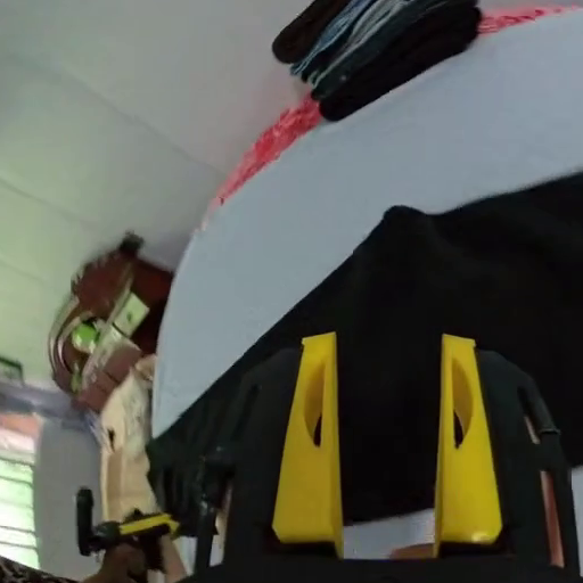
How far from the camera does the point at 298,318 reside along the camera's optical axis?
55.2 cm

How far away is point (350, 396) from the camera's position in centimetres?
40.8

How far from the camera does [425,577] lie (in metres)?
0.035

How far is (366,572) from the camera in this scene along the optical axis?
3.9 cm

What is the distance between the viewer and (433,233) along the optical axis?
0.395 metres

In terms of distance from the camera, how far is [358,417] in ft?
1.264

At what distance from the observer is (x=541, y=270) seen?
258 mm

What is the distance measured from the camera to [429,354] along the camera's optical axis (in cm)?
33.9

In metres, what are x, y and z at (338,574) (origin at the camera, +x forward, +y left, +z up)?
(0.039, -0.005, -0.047)

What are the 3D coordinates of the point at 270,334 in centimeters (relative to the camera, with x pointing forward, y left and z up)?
(60.2, 4.1, -7.9)

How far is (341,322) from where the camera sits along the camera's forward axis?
460 mm
